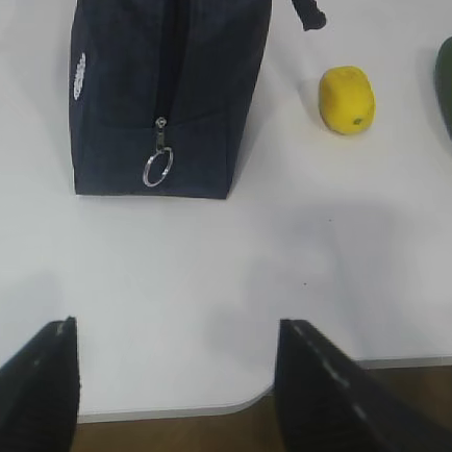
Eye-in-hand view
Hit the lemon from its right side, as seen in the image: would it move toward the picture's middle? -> yes
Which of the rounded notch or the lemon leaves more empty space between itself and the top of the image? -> the rounded notch
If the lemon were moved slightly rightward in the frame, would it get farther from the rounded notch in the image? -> yes
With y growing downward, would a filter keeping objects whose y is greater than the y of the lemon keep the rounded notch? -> yes
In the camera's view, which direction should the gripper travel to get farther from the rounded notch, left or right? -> left
